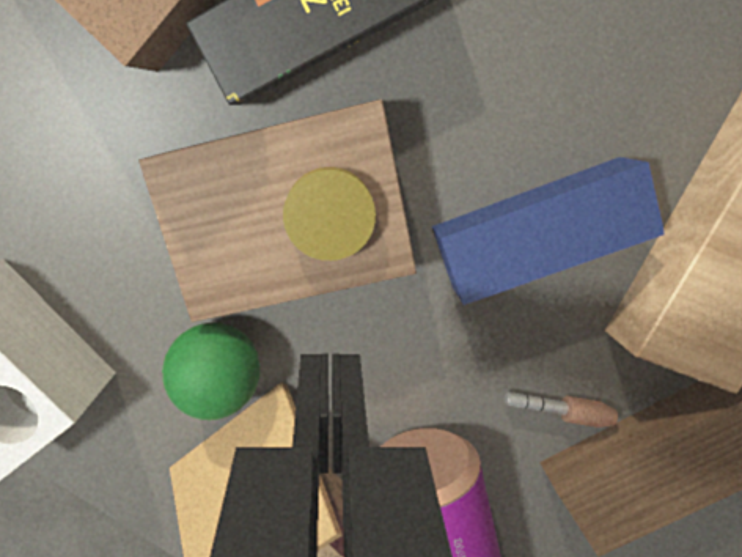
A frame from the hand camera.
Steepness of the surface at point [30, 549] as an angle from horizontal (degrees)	90
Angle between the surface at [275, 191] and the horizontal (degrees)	0
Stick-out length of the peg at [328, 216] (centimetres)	1.0
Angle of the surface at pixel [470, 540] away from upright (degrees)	60
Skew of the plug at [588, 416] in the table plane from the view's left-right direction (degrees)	12
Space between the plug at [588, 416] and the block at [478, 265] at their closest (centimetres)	5.8
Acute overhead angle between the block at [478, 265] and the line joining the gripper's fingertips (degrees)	21
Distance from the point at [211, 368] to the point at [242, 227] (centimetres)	6.0
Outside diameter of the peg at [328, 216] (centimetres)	3.4
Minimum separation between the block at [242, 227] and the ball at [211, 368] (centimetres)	0.6
